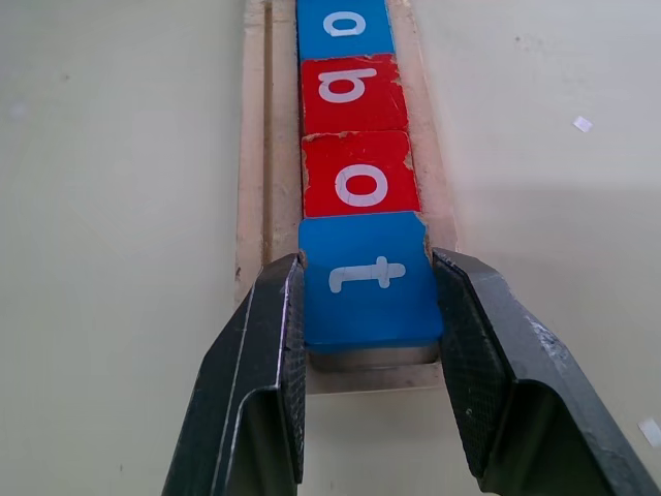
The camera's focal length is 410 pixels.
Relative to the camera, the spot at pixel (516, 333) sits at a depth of 6 centimetres.
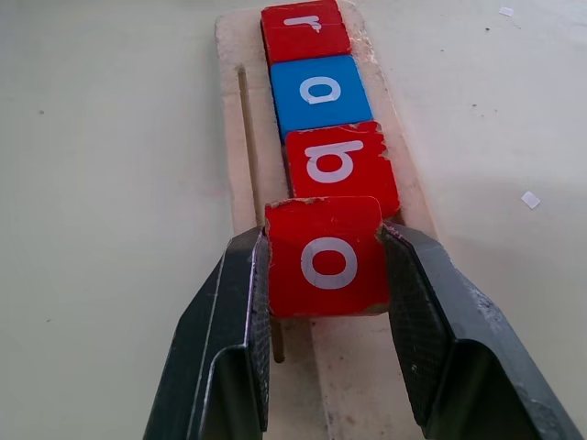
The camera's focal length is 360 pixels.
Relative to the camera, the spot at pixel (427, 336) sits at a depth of 6 centimetres.
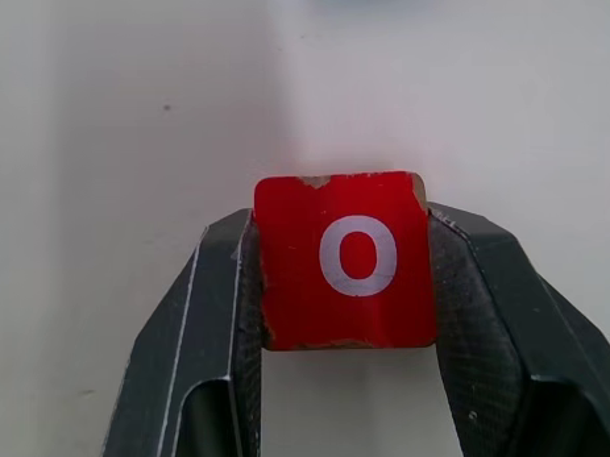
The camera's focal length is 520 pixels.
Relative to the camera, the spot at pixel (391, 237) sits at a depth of 10 centimetres.
